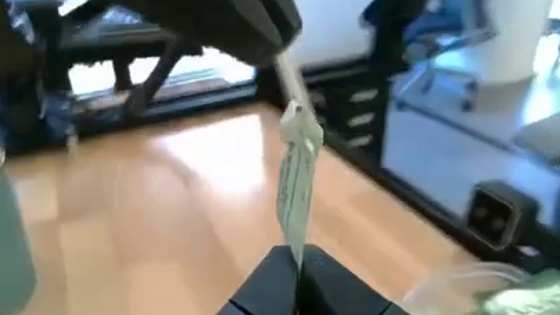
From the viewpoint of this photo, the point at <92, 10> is 90.1 centimeters away.
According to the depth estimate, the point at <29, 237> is 41.9 centimeters from the camera.
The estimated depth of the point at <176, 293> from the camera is 35.3 centimeters.
